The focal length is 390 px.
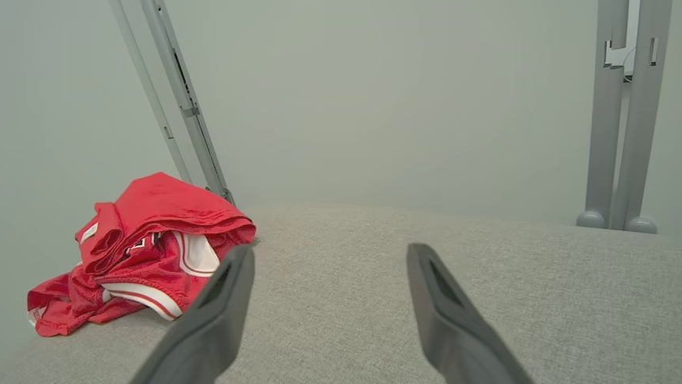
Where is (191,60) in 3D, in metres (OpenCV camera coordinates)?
(-0.420, -0.368, 1.090)

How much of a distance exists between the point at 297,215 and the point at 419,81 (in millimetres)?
365

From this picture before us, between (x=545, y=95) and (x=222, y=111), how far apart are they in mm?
812

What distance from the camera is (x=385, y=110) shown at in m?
0.816

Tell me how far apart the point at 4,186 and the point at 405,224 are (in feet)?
2.900

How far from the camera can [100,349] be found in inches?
14.06

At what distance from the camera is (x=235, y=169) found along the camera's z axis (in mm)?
1178

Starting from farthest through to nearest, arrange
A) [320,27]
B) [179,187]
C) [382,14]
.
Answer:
[320,27] > [382,14] > [179,187]

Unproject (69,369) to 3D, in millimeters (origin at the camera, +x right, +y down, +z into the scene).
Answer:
(-265, 173, 342)

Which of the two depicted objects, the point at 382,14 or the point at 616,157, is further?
the point at 382,14

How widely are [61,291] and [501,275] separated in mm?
501

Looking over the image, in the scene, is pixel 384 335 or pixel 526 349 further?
pixel 384 335

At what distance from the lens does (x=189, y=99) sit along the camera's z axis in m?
1.152

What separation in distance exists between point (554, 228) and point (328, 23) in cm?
60.1

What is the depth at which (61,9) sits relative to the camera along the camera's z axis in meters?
0.871

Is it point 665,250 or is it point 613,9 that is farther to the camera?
point 613,9

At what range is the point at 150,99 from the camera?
1058mm

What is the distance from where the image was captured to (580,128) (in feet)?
2.079

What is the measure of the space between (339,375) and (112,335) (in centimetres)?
26.2

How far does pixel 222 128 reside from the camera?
3.743ft

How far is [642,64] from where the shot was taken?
55.9cm

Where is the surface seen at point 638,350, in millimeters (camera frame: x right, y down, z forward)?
(186, 99, 239)

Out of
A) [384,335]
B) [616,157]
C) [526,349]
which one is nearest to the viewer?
[526,349]
